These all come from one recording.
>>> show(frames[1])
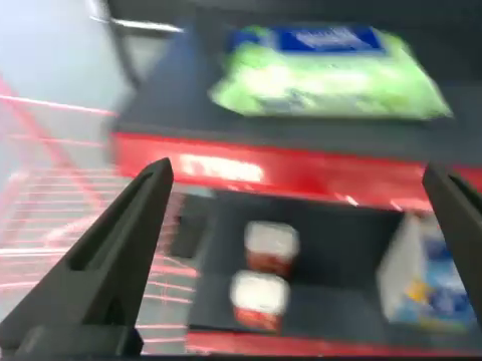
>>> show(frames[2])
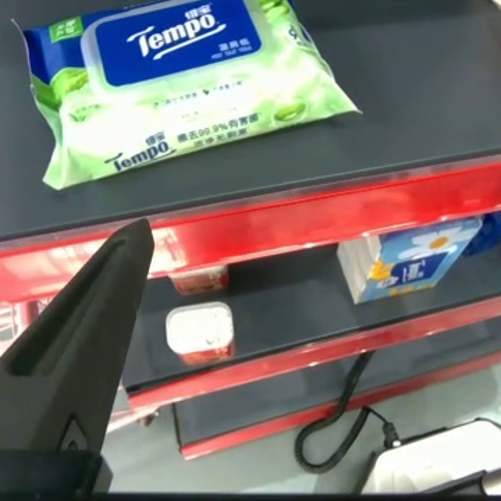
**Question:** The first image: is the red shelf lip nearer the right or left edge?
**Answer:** Right

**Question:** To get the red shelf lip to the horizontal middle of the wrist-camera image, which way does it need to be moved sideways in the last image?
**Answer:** Right

